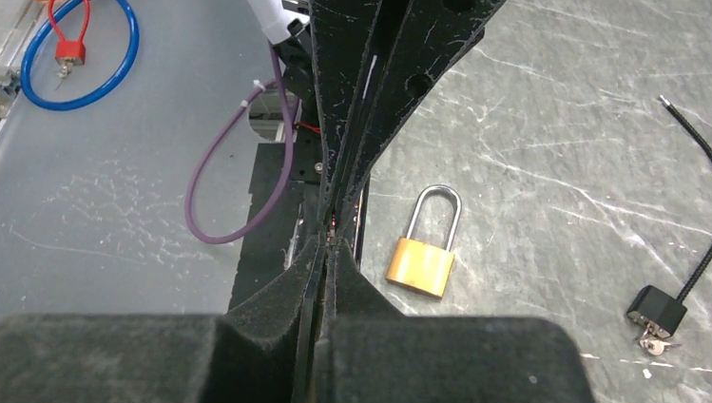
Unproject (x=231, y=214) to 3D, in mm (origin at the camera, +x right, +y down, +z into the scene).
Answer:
(-138, 14, 452)

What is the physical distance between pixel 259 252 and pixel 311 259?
32.9 cm

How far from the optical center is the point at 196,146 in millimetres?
493

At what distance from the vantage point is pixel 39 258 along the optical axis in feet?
1.502

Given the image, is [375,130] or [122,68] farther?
[122,68]

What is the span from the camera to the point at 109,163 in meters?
0.498

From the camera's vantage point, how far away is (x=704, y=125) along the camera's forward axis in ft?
1.451

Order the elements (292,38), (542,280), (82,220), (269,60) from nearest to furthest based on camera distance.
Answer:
1. (292,38)
2. (542,280)
3. (82,220)
4. (269,60)

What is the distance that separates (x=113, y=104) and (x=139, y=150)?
0.304 ft

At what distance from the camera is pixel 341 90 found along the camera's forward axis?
0.437 feet

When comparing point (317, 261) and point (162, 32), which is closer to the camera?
point (317, 261)

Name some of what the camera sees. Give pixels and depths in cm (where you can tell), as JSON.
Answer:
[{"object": "black cable lock", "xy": [657, 306]}, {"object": "brass padlock", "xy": [420, 266], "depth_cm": 39.5}]

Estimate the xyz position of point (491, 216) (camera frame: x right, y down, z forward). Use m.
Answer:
(0.139, 0.015, 0.427)

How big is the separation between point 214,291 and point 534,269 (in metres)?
0.319

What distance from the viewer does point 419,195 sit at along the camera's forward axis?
1.442 ft

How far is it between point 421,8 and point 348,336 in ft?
0.310

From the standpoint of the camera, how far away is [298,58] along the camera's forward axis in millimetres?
364

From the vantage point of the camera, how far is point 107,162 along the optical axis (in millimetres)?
500
